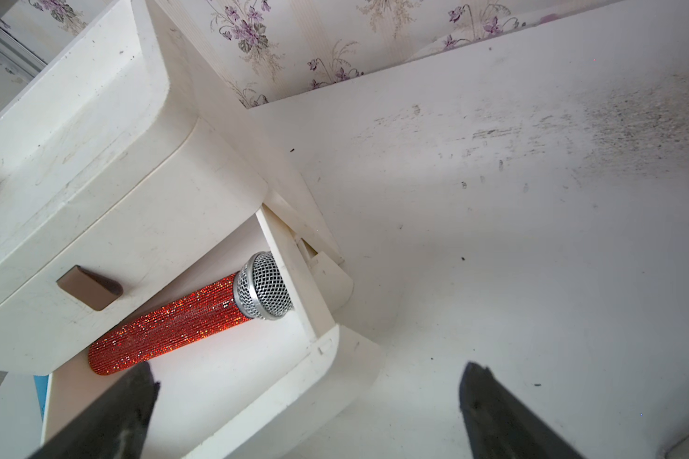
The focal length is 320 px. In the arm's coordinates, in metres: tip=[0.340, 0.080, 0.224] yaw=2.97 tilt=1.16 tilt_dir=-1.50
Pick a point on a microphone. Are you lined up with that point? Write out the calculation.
Microphone: pixel (247, 295)
Spot straight below the gripper: (437, 426)
Error right in the picture ≈ -0.097 m
Error up in the picture ≈ 0.074 m
Picture right, in the arm's axes = (cos(yaw), sin(yaw)) = (cos(2.97), sin(2.97)) = (-0.985, 0.171)
Picture up, in the arm's axes = (-sin(yaw), cos(yaw)) = (-0.171, -0.985)
Move = error right × picture right + error up × picture up = -0.097 × (-0.985, 0.171) + 0.074 × (-0.171, -0.985) = (0.083, -0.089) m
Target = tip + move = (0.340, 0.080) + (0.083, -0.089) = (0.423, -0.009) m
Length of the move = √(0.083² + (-0.089)²) = 0.122 m
Lined up (within 0.02 m)? 0.122 ≥ 0.02, so no
